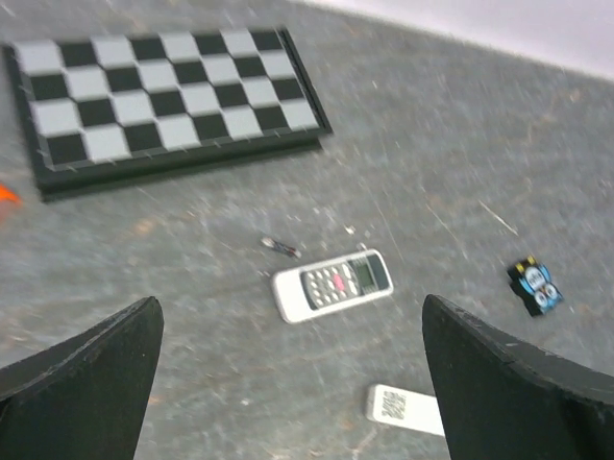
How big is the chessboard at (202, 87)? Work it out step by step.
Physical size ≈ 31.1 cm
Edges: (21, 123), (304, 68)
Size in pixels = √((304 - 21)² + (123 - 68)²) = 288 px
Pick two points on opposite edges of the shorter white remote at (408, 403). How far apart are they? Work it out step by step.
Physical size ≈ 3.6 cm
Edges: (403, 426), (411, 391)
Size in pixels = √((411 - 403)² + (426 - 391)²) = 36 px
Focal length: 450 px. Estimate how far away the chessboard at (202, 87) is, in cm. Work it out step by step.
Distance = focal length × physical size / size in pixels = 450 × 31.1 / 288 = 48.6 cm
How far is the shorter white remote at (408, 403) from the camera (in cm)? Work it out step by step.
Distance = focal length × physical size / size in pixels = 450 × 3.6 / 36 = 45.0 cm
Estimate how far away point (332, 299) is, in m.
0.476
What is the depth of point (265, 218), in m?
0.503
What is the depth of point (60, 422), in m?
0.084
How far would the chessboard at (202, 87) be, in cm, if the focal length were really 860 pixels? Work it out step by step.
Distance = focal length × physical size / size in pixels = 860 × 31.1 / 288 = 92.9 cm
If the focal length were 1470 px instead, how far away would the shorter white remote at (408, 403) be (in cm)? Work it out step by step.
Distance = focal length × physical size / size in pixels = 1470 × 3.6 / 36 = 147.0 cm
